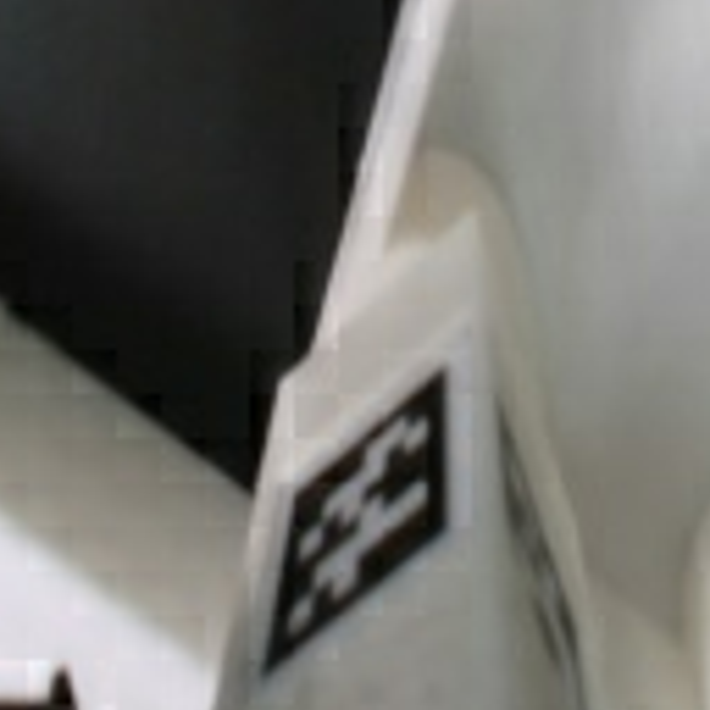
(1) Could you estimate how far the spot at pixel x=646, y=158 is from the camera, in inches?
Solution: 5.5 in.
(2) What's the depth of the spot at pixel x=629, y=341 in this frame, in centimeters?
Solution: 14.7 cm.
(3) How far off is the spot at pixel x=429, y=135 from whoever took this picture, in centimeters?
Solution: 14.1 cm.
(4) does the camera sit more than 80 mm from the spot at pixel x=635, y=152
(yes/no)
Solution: Yes.
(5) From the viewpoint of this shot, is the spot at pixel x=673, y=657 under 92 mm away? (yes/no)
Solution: No.
